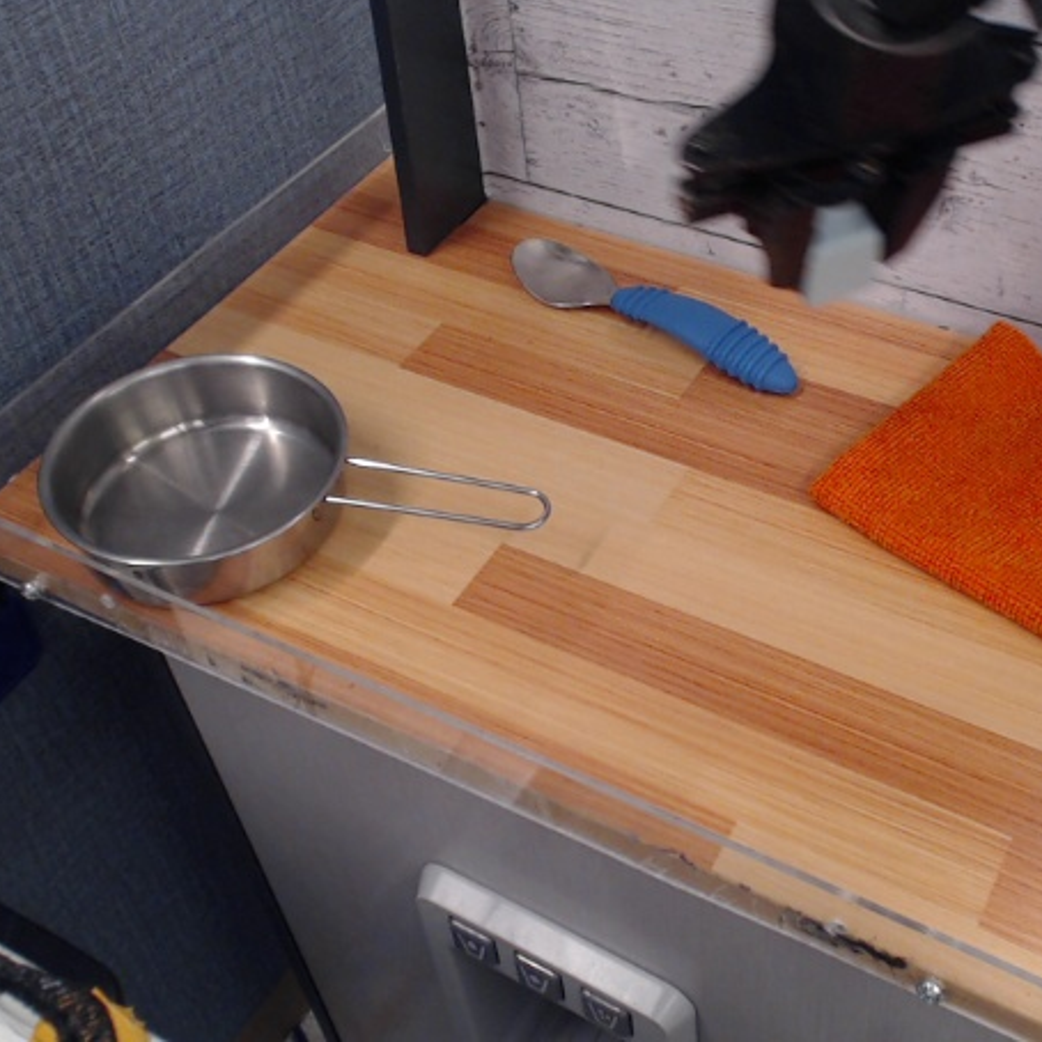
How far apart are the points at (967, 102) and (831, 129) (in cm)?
4.1
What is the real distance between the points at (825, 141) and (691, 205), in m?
0.040
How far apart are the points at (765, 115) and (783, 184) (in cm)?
1.9
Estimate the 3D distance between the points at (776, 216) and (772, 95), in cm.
3.2
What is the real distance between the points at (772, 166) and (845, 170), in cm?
2.7
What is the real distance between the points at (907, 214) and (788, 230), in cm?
4.2
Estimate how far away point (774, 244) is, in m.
0.395
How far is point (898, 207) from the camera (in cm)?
41.3
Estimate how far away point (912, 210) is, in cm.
40.6
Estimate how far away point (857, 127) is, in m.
0.361
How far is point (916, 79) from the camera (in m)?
0.351
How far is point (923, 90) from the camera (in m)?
0.357
